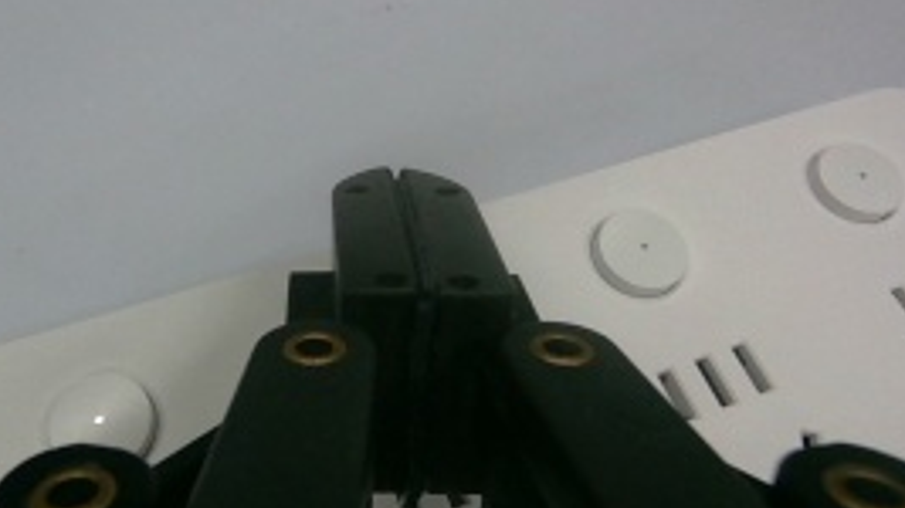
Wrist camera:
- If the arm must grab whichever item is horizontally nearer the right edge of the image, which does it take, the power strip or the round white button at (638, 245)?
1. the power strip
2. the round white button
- 1
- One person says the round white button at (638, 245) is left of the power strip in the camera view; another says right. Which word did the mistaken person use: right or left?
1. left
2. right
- 2
